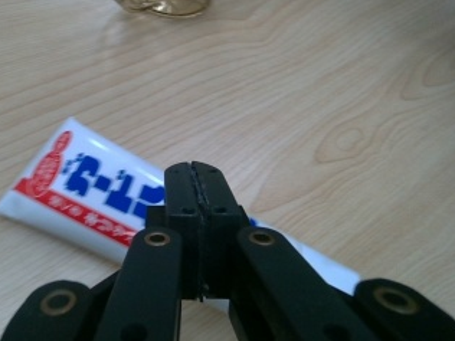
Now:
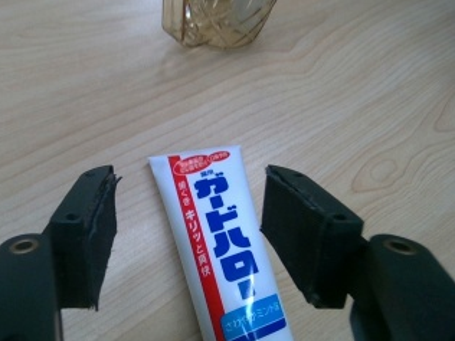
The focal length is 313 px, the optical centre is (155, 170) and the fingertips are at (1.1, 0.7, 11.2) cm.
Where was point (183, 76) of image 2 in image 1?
[127, 43]
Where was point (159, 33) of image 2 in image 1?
[102, 0]
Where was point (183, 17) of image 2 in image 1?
out of view
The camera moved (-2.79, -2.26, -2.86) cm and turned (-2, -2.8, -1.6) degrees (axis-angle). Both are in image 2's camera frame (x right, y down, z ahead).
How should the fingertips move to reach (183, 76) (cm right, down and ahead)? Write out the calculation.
Match in image 1: (127, 43)
Lens distortion: small
Without the rotation = (127, 43) rotated by (2, 2.8, 1.6) degrees = (146, 30)
Disparity in y = 30 - 76 = -46 px
Pixels from centre = 30 - 170 = -140 px
Depth = (focal length · move down - pixels from centre · move ahead) / disparity = (313 · (-2.26) - (-140) · (-2.86)) / (-46) = (-707.38 - 400.4) / (-46) = -1107.78 / (-46) = 24.1 cm
Right of the camera = (x - centre x) · depth / focal length = (183 - 155) · 24.1 / 313 = 2.2 cm
Down from the camera = (y - centre y) · depth / focal length = (76 - 170) · 24.1 / 313 = -7.2 cm
Offset = (right, down, depth) - fingertips = (2.2, -7.2, 24.1) - (1.1, 0.7, 11.2) = (1.1, -7.9, 12.9) cm
Is that point where the fingertips would close? no
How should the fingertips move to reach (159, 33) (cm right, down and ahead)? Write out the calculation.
Match in image 1: (102, 0)
Lens distortion: small
Without the rotation = (102, 0) rotated by (2, 2.8, 1.6) degrees = (122, -14)
Disparity in y = -14 - 33 = -47 px
Pixels from centre = -14 - 170 = -184 px
Depth = (focal length · move down - pixels from centre · move ahead) / disparity = (313 · (-2.26) - (-184) · (-2.86)) / (-47) = (-707.38 - 526.24) / (-47) = -1233.62 / (-47) = 26.2 cm
Right of the camera = (x - centre x) · depth / focal length = (159 - 155) · 26.2 / 313 = 0.3 cm
Down from the camera = (y - centre y) · depth / focal length = (33 - 170) · 26.2 / 313 = -11.5 cm
Offset = (right, down, depth) - fingertips = (0.3, -11.5, 26.2) - (1.1, 0.7, 11.2) = (-0.8, -12.2, 15.0) cm
Is that point where the fingertips would close? no
